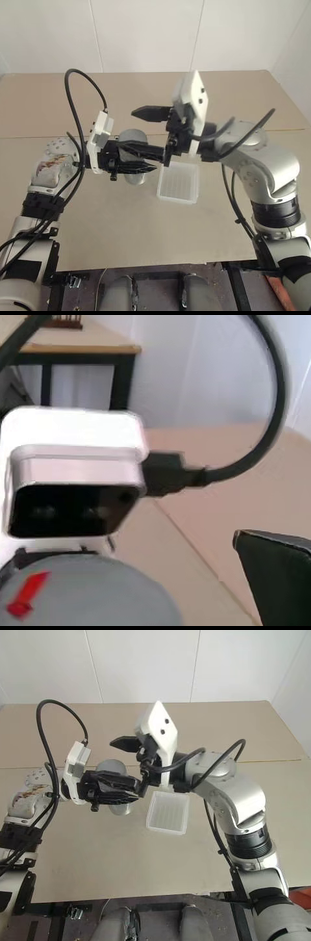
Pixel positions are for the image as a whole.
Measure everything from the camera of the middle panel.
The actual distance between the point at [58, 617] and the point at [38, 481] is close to 0.038 m.
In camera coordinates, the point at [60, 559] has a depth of 0.131 m.
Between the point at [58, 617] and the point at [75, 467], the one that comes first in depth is the point at [58, 617].
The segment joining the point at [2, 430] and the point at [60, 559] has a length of 0.047 m.
